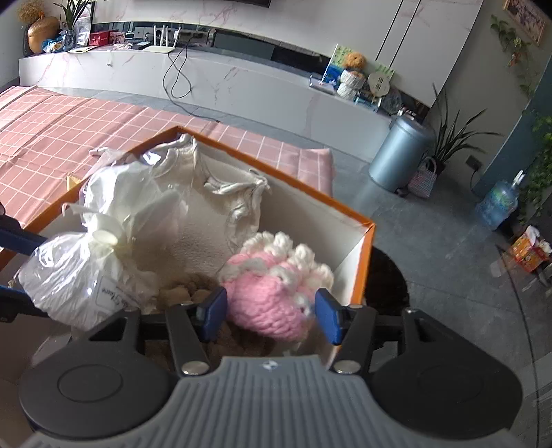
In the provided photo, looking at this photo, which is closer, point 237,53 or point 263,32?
point 263,32

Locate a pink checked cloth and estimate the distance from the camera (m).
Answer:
[69, 130], 0.354 m

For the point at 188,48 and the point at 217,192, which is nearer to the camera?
the point at 217,192

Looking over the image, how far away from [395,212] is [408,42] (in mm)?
1057

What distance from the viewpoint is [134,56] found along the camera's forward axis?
1127 millimetres

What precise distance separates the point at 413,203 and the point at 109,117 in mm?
1491

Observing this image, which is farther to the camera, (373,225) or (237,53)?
(237,53)

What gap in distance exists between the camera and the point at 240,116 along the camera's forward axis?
1.393m

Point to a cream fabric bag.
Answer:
[214, 206]

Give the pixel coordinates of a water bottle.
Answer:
[497, 202]

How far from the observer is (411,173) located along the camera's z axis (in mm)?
1240

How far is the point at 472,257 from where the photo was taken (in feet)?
3.985

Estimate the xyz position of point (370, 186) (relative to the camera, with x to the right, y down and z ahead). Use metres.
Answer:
(0.522, -0.244, 1.306)

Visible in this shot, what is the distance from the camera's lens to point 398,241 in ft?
3.526

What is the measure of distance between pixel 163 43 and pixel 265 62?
68.9 cm

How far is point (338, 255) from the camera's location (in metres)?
0.240

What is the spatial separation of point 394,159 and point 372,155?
0.770 ft

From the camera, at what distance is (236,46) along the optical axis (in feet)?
4.226

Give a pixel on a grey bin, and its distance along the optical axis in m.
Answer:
(401, 151), 1.167 m

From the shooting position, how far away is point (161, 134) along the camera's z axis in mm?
208

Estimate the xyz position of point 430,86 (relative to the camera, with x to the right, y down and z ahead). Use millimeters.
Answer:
(1000, -928, 1226)
